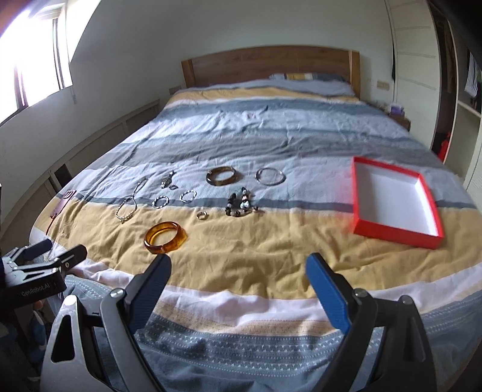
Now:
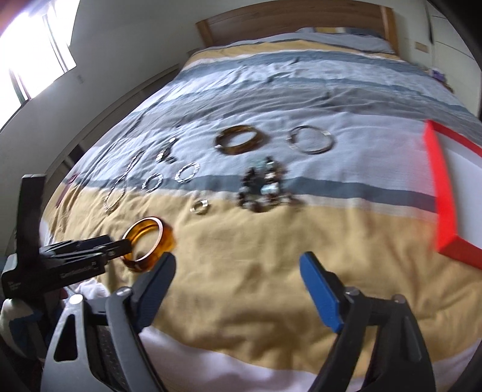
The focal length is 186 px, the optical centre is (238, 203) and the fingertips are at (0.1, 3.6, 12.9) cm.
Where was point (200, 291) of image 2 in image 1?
[210, 254]
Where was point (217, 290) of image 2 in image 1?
[221, 252]
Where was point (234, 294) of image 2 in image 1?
[230, 252]
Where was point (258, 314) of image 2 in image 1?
[245, 261]
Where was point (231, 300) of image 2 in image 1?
[229, 255]
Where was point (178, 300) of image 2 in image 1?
[195, 262]
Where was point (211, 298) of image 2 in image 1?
[218, 256]
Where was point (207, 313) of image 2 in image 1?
[215, 265]
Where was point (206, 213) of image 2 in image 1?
[206, 219]
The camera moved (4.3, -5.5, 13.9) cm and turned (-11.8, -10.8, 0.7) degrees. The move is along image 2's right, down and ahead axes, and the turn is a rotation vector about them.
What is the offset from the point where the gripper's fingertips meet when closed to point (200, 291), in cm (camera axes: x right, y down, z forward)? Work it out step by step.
Match in image 1: (210, 254)
Lens distortion: too large to triangulate
Estimated depth ≈ 14.7 cm
Right of the camera ≈ -3.3 cm
Down from the camera ≈ 7.7 cm
Offset = (right, down, depth) - fingertips = (-3.3, 7.7, 14.7) - (0.1, 3.6, 12.9) = (-3.4, 4.1, 1.8) cm
Between the fingers? no
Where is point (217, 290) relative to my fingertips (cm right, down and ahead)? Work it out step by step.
Match in image 1: (221, 252)
Lens distortion: small
Corrected for the turn = (221, 252) rotated by (11.8, 10.8, -0.7) degrees = (257, 213)
Disparity in y = 213 - 290 = -77 px
Pixels from centre = 213 - 203 = 10 px
Depth = (focal length * move down - pixels from centre * move ahead) / disparity = (186 * (-5.5) - 10 * 13.9) / (-77) = (-1023 - 139) / (-77) = -1162 / (-77) = 15.1 cm
Right of the camera ≈ -1.8 cm
Down from the camera ≈ 7.7 cm
Offset = (right, down, depth) - fingertips = (-1.8, 7.7, 15.1) - (0.1, 3.6, 12.9) = (-1.9, 4.1, 2.2) cm
Between the fingers? no
